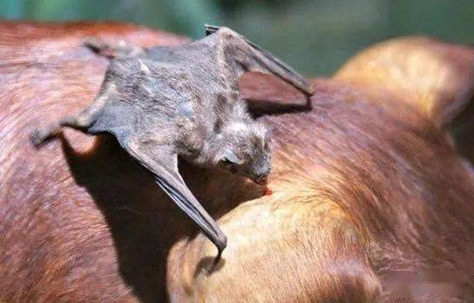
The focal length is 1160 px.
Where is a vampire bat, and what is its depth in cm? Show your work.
Position in the image: (183, 112)
Edges: (37, 130), (311, 93)
Size in the image = √((311 - 37)² + (130 - 93)²) = 276 px
Real size ≈ 11.0 cm
Distance from the camera = focal length · real size / size in the image = 1160 · 11.0 / 276 = 46.2 cm
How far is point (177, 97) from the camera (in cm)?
46.0
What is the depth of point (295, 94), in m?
0.538
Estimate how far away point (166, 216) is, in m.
0.472
